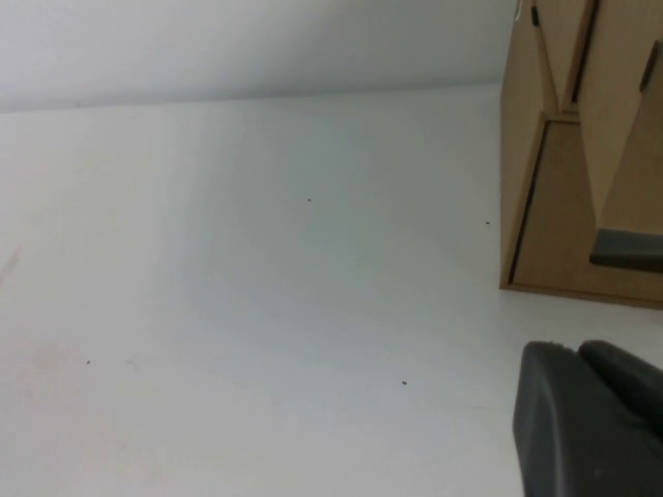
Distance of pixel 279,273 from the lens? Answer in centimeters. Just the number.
42.2

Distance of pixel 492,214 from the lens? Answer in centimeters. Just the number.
45.1

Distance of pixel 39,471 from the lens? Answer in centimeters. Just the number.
32.5

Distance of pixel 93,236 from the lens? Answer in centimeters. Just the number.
46.4

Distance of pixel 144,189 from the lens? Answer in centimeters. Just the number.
50.8

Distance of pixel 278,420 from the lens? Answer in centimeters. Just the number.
33.7

